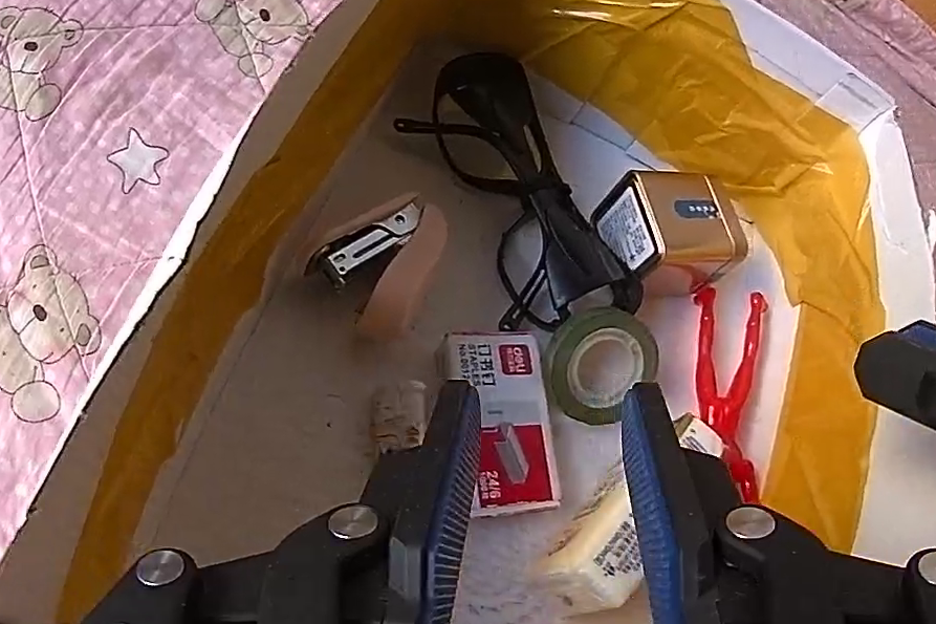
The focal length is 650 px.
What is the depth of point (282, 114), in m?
0.16
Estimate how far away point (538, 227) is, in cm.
29.7
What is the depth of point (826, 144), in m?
0.30
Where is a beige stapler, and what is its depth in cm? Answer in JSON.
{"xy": [382, 269], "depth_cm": 24.0}
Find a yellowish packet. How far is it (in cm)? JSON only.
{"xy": [600, 552], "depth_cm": 18.0}
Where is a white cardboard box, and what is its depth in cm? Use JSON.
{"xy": [214, 206], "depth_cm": 12.5}
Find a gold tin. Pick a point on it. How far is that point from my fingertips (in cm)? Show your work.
Where the fingertips would meet: pixel (546, 402), depth ~ 13.1 cm
Gold tin: pixel (668, 227), depth ~ 26.9 cm
Forward = object depth - fingertip depth = 26.9 - 13.1 = 13.8 cm
Right of the fingertips ~ 5.1 cm
Down from the fingertips ~ -3.8 cm
Distance = sqrt(forward**2 + right**2 + down**2) = sqrt(13.8**2 + 5.1**2 + (-3.8)**2) = 15.2 cm
